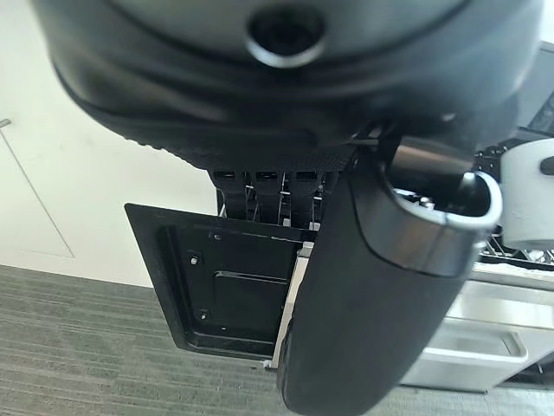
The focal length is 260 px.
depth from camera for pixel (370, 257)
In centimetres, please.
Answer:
6.0
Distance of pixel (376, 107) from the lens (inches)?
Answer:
2.0
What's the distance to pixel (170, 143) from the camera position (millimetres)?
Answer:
60
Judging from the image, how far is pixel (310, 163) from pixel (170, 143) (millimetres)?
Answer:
39
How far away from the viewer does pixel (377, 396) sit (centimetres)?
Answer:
8.6
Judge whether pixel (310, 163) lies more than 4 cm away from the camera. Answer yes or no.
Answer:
Yes
